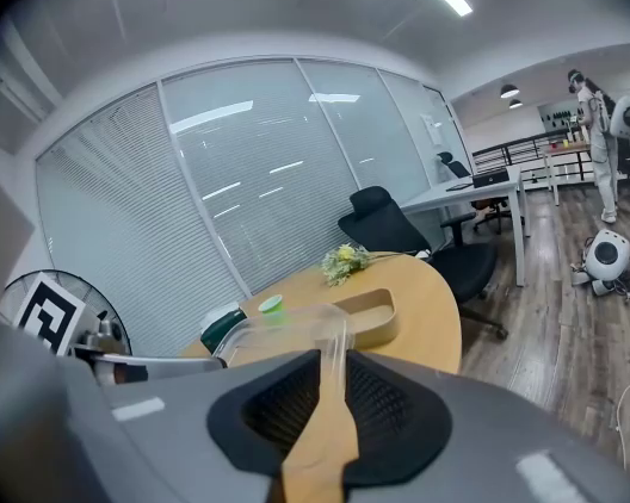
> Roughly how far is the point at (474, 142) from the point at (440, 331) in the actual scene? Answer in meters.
around 4.454 m
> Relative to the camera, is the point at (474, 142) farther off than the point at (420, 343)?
yes
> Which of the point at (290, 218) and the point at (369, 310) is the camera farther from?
the point at (290, 218)
